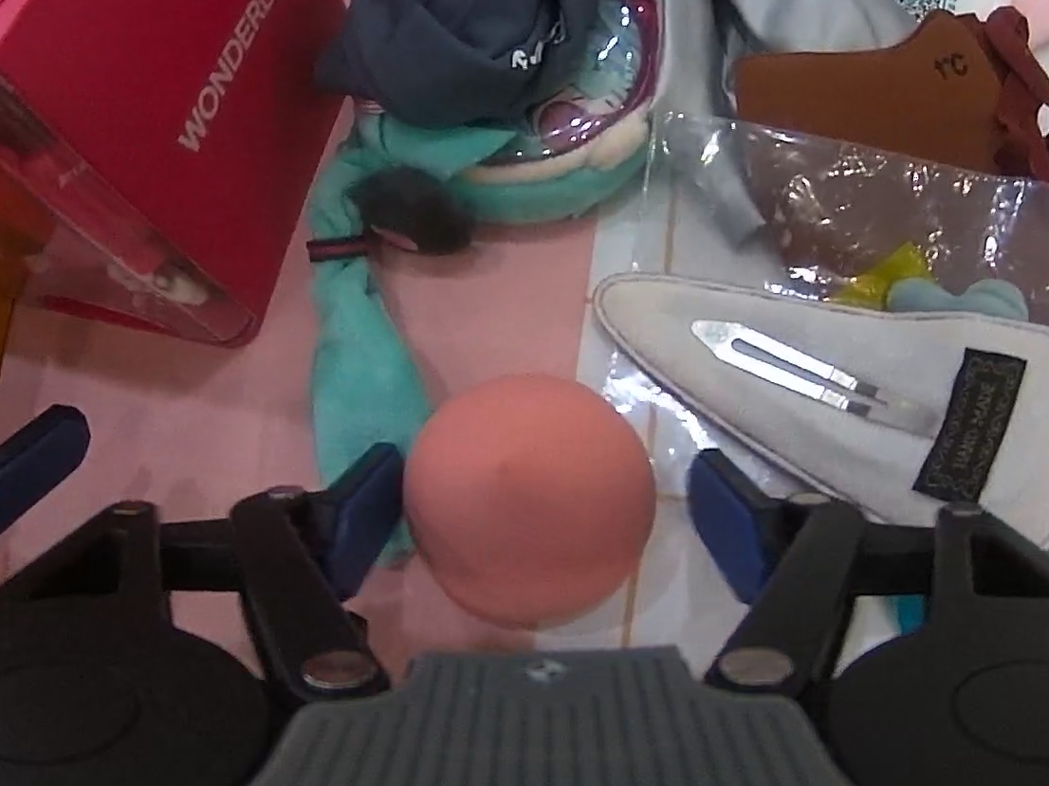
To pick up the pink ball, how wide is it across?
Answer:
4.3cm
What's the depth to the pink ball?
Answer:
11.0cm
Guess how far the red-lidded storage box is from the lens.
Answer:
10.6cm
